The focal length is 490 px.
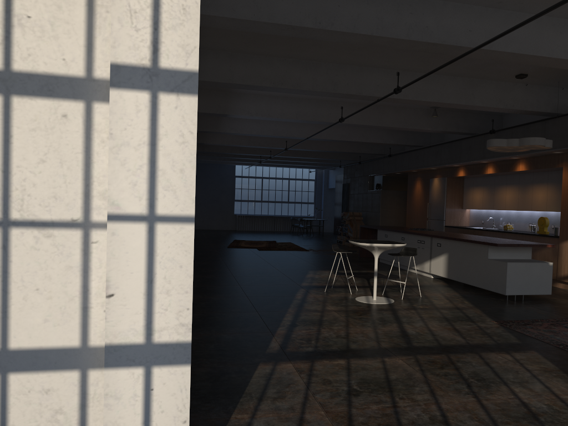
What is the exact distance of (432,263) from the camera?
34.8 ft

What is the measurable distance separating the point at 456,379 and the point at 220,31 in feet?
18.4

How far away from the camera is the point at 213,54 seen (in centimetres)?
801

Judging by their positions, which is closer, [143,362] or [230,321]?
[143,362]

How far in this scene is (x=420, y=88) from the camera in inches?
351

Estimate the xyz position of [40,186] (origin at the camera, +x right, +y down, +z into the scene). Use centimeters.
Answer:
(-127, -18, 237)

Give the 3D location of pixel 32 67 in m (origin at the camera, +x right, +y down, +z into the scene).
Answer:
(-1.30, -0.74, 2.34)

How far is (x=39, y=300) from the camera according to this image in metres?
2.39

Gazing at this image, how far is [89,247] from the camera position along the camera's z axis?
2432 mm

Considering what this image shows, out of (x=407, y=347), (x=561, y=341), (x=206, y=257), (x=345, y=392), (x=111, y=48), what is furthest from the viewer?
(x=206, y=257)

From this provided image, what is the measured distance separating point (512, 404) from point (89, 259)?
10.7 ft

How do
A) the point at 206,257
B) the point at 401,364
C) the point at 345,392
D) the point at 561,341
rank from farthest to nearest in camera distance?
the point at 206,257, the point at 561,341, the point at 401,364, the point at 345,392

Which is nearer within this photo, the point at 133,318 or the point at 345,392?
the point at 133,318

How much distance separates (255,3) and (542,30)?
3619 millimetres

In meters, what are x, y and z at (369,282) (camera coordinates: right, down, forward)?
(1.29, 1.17, 9.86)

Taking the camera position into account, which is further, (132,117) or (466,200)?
(466,200)

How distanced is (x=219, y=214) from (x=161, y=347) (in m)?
24.8

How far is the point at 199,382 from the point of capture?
13.3 feet

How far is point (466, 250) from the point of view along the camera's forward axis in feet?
30.7

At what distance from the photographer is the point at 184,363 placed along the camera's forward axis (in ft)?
7.99

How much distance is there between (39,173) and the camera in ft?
7.75

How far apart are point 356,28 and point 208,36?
9.02 feet

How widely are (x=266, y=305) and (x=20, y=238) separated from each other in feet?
16.7
